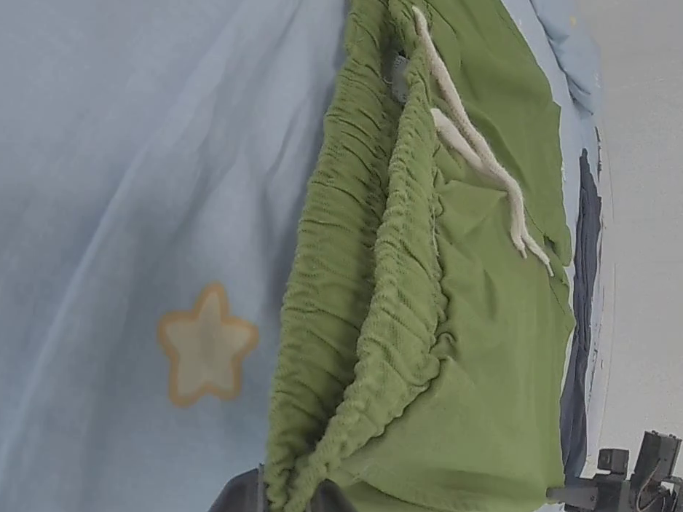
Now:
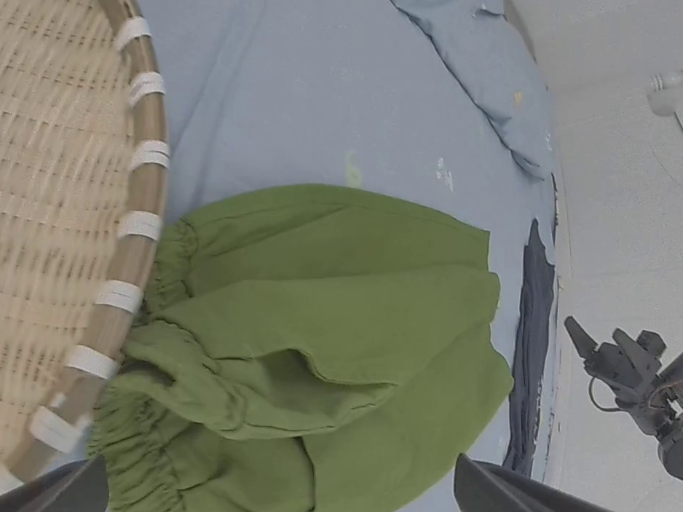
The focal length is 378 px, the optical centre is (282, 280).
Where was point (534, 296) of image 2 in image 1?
[588, 207]
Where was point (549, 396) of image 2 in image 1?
[595, 326]
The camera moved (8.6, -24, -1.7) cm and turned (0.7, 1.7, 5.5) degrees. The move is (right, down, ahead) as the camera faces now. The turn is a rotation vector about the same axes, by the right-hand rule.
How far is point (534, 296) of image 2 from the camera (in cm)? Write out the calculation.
Match in image 1: (588, 207)
Lens distortion: too large to triangulate
Depth ~ 66.4 cm
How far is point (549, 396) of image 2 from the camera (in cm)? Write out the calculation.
Match in image 1: (595, 326)
Lens distortion: too large to triangulate
Depth ~ 80.3 cm
